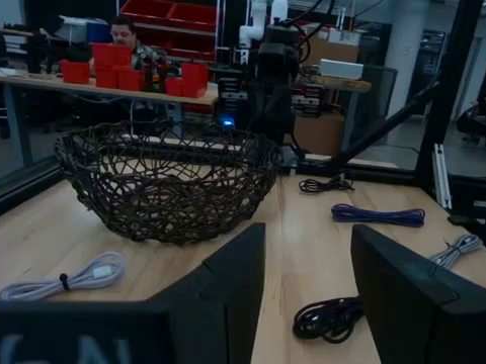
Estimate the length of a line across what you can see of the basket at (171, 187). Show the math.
Actual span ≈ 24.2 cm
Edge pixels: (67, 178), (271, 186)
Apparent span = sqrt((271 - 67)^2 + (186 - 178)^2) = 204 px
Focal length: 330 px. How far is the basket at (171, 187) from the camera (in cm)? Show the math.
Depth = focal length * actual span / apparent span = 330 * 24.2 / 204 = 39.1 cm
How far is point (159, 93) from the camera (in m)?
1.997
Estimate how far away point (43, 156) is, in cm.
270.8
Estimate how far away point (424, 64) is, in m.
4.373
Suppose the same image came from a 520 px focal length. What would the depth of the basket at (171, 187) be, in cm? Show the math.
Depth = focal length * actual span / apparent span = 520 * 24.2 / 204 = 61.7 cm
